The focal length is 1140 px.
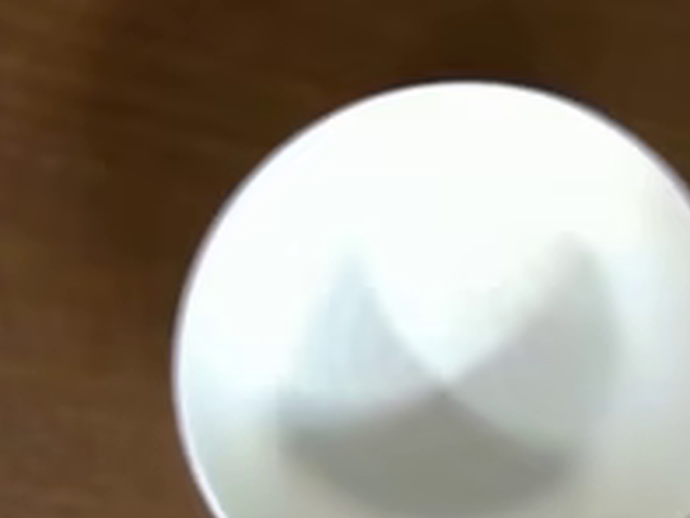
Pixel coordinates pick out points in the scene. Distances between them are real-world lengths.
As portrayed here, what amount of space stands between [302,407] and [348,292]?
0.100 feet

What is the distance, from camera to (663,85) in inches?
11.16

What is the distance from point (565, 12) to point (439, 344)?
0.09 m

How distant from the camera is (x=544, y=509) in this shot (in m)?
0.28

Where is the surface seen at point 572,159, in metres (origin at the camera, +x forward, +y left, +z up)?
(0.256, -0.052, 0.023)

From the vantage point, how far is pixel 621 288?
280 millimetres

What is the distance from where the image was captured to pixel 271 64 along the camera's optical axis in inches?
11.11

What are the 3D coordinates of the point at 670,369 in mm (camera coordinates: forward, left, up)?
(263, -78, -26)

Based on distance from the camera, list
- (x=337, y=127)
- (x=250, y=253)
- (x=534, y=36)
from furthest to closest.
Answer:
(x=534, y=36) > (x=250, y=253) > (x=337, y=127)

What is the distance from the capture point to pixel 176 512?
28.7cm

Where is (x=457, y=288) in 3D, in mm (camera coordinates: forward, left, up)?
(284, -28, -7)

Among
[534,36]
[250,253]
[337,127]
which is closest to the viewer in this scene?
[337,127]

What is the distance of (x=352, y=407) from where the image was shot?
28.5cm

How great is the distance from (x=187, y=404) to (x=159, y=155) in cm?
6.6

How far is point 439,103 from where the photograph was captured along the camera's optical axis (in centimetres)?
24.0

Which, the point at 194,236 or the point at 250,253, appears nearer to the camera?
the point at 250,253

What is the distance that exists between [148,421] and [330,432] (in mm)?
43

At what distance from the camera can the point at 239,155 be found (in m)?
0.28

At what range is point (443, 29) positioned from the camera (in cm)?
28.2

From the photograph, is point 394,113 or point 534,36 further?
point 534,36

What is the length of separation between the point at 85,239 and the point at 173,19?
5.5 cm

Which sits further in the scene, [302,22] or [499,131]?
[302,22]
